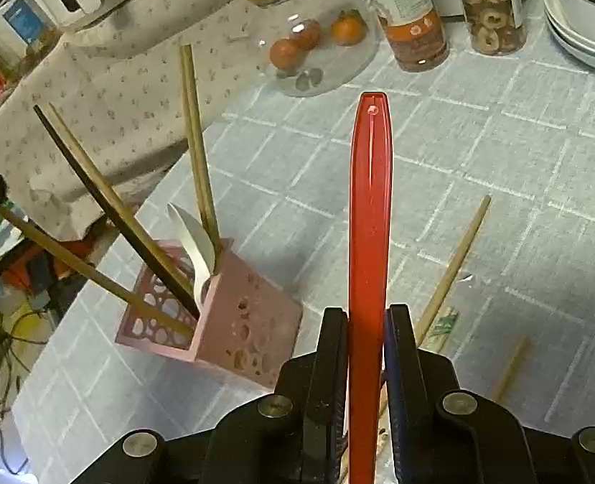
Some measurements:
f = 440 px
- Camera-to-pixel (405, 154) range? Tell me briefly.
- Pixel (405, 154) appears at a camera distance of 0.360 m.
- For this image, determine the depth of pixel (518, 361). Tell me briefly.
- Pixel (518, 361) has a depth from the camera of 0.240 m.
- Nearer to camera: pixel (9, 59), or pixel (518, 250)? Tell me briefly.
- From the camera's viewpoint, the closer of pixel (9, 59) and pixel (518, 250) is pixel (518, 250).
- What depth does the camera see pixel (3, 124) at? Tell me briefly.
- Pixel (3, 124) is at a depth of 0.647 m.
- Determine the distance from pixel (88, 342) to pixel (3, 124). Tell me briefly.
- The straight-line distance between pixel (88, 342) and pixel (3, 124) is 0.480 m.
- How far back from the lens is pixel (88, 342)? Tell me briefly.
- The depth of pixel (88, 342) is 0.439 m.
